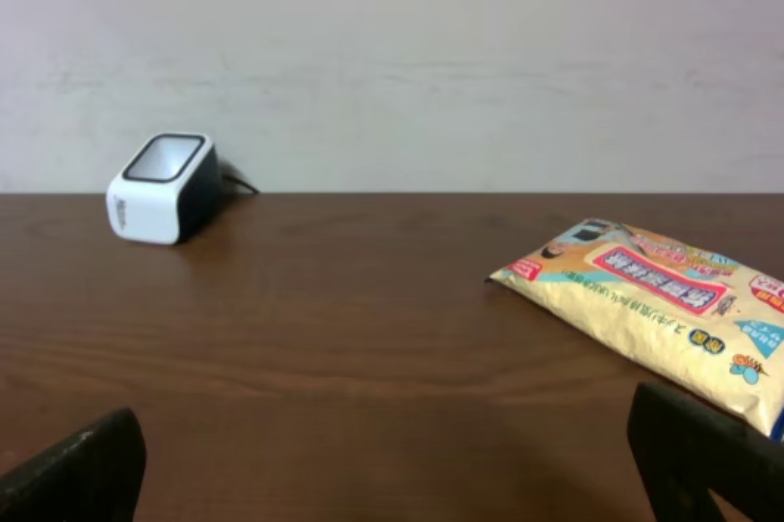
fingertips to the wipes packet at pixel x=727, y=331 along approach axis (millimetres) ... 191
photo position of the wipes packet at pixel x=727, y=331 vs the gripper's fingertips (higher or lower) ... higher
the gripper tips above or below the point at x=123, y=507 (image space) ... above
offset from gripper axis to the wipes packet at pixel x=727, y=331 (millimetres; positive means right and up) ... (+229, -96)
